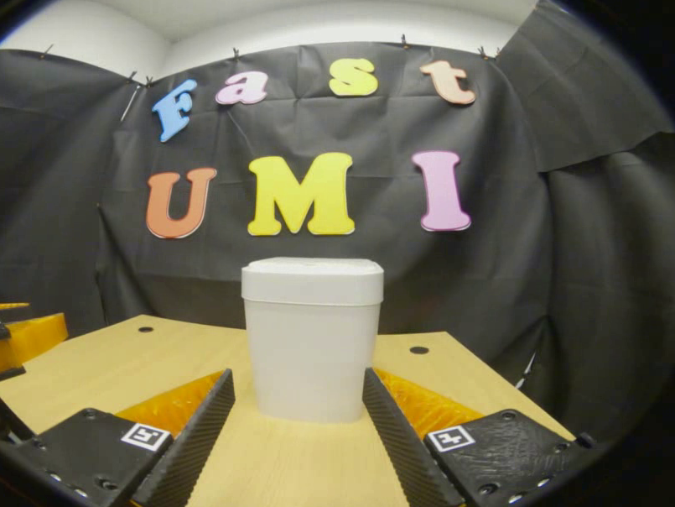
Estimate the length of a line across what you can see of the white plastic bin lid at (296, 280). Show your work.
Real size ≈ 19.4 cm
Edges: (241, 279), (382, 282)
Size in the image = √((382 - 241)² + (282 - 279)²) = 141 px
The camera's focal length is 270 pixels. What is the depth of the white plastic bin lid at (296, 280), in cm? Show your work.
Depth = focal length × real size / size in the image = 270 × 19.4 / 141 = 37.1 cm
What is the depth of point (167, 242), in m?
0.937
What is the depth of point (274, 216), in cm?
88.3
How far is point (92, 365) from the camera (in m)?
0.470
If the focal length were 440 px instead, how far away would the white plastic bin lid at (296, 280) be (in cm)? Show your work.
Depth = focal length × real size / size in the image = 440 × 19.4 / 141 = 60.5 cm
